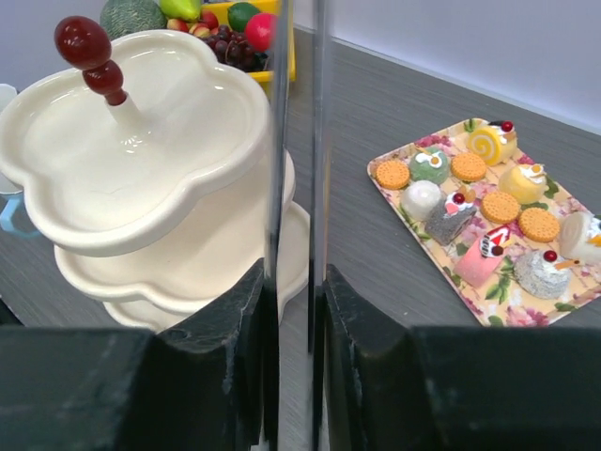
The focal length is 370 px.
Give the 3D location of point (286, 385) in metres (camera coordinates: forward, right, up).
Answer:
(0.397, -0.016, -0.174)

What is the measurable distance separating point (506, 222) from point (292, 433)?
36.0 centimetres

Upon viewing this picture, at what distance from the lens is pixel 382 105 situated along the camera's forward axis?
24.30 inches

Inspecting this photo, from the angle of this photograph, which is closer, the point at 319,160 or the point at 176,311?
the point at 176,311

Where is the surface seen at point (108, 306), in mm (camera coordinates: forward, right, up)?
(443, -235, -99)

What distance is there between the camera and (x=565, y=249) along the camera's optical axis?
43.5cm

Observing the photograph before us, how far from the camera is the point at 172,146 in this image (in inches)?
10.40

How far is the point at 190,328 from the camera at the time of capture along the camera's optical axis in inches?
3.08

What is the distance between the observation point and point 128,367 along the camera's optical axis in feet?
0.103

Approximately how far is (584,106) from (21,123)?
718 mm

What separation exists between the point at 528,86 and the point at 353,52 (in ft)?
1.016

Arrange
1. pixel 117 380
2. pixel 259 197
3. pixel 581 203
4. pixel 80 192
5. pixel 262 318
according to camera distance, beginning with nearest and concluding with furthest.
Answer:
pixel 117 380
pixel 262 318
pixel 80 192
pixel 259 197
pixel 581 203

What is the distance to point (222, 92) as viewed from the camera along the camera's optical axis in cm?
28.2

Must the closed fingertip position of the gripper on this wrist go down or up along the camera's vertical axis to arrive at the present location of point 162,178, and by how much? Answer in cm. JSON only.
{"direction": "up", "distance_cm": 5.0}

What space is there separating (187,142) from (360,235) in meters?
0.284

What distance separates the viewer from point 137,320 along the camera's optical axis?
433mm

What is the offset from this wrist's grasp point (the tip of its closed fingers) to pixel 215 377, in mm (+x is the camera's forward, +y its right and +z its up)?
(-100, -9, -2)

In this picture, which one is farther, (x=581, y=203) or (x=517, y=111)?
(x=517, y=111)

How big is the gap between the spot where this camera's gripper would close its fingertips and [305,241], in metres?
0.332

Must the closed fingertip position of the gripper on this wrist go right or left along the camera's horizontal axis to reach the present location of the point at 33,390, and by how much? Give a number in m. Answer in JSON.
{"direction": "left", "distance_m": 0.020}

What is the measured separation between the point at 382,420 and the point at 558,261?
497mm

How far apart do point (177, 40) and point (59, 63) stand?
0.591 metres

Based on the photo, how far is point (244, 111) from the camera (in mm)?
269

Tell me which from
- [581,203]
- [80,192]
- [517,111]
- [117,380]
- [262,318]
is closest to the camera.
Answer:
[117,380]

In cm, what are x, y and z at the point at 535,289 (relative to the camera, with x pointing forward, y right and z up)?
(41.4, 26.6, -7.3)

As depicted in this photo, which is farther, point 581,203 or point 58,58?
point 58,58

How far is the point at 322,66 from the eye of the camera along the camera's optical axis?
0.674 metres
